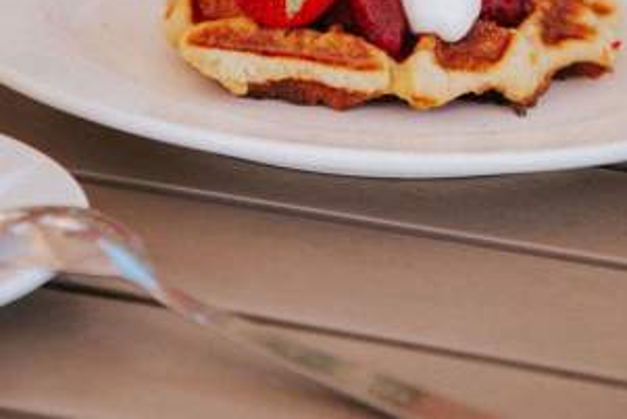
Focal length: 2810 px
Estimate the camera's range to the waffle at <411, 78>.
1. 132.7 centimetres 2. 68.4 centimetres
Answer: 2. 68.4 centimetres
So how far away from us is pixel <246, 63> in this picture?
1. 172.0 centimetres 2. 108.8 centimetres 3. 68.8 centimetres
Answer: 3. 68.8 centimetres
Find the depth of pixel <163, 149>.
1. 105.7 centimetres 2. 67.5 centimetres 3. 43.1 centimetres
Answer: 2. 67.5 centimetres
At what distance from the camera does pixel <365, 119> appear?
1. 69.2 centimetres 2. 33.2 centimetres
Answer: 1. 69.2 centimetres
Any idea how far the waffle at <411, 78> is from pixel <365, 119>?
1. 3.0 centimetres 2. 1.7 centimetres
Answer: 2. 1.7 centimetres
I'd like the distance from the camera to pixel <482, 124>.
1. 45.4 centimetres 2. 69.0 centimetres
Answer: 2. 69.0 centimetres
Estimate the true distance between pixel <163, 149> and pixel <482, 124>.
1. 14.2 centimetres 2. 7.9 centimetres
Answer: 2. 7.9 centimetres
